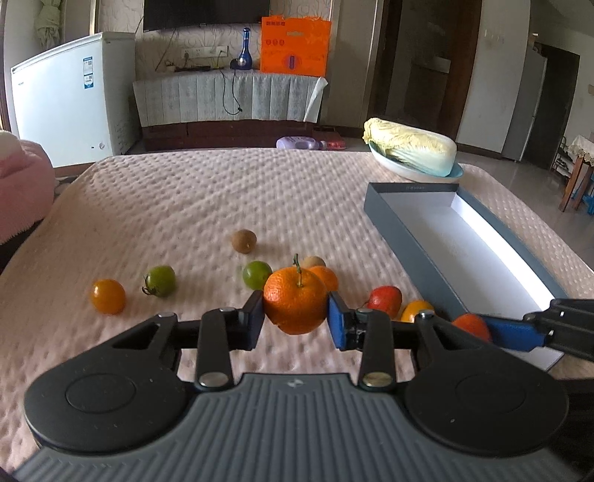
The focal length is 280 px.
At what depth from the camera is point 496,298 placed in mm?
250

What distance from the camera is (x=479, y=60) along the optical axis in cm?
177.9

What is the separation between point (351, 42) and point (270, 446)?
224.2 cm

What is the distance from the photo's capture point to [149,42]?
1.468 m

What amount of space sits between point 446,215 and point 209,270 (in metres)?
0.344

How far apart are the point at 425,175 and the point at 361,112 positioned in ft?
6.142

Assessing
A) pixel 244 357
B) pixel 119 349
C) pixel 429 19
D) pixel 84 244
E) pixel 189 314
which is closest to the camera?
pixel 119 349

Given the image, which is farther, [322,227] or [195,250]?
[322,227]

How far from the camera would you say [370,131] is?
20.60 inches

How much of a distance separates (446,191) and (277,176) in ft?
0.889

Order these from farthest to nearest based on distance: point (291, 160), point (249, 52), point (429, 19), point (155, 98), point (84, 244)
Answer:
point (429, 19)
point (249, 52)
point (155, 98)
point (291, 160)
point (84, 244)

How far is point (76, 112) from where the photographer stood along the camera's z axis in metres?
1.144

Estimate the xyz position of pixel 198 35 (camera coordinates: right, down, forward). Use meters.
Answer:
(-0.708, -1.425, 1.534)

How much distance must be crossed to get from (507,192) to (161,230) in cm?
69.4

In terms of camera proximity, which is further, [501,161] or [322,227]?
[501,161]

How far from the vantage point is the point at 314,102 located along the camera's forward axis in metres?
1.589

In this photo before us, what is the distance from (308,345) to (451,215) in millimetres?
315

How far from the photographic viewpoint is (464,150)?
2.380 m

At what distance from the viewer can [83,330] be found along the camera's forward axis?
0.177m

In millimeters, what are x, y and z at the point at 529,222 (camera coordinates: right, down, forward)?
(464, -20, 406)

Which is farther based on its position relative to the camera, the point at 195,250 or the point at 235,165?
the point at 235,165

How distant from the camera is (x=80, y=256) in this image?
0.245m

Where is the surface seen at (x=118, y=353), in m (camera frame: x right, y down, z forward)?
(-0.051, 0.035, 0.062)
